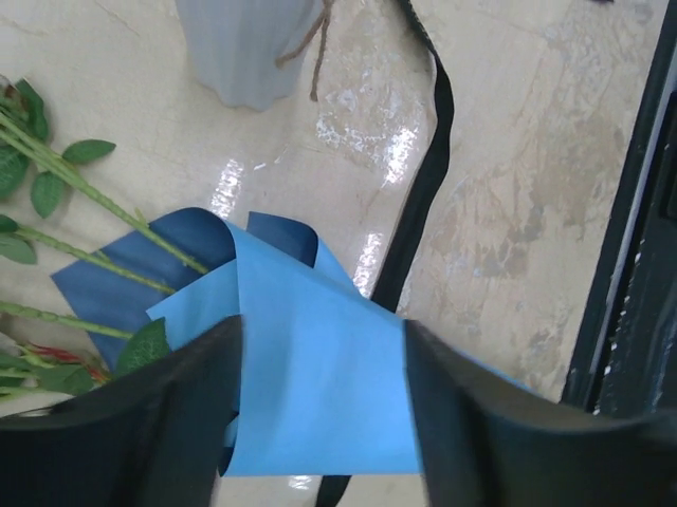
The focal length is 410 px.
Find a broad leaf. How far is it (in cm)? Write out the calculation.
Position in the image: (83, 152)
Edges: (64, 158), (112, 142)
Span in the image = √((112 − 64)² + (158 − 142)²) = 51 px
True span ≈ 3.2 cm
Distance = focal length × true span ÷ span in the image = 410 × 3.2 ÷ 51 = 25.7 cm
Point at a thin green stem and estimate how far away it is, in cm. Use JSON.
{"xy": [17, 311], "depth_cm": 26.7}
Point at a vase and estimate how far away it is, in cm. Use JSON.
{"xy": [236, 37], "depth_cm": 19.5}
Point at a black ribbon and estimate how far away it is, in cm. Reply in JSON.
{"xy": [434, 168], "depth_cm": 34.3}
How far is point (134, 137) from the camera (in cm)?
28.7
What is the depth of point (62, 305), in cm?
27.9
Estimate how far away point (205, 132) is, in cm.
29.9
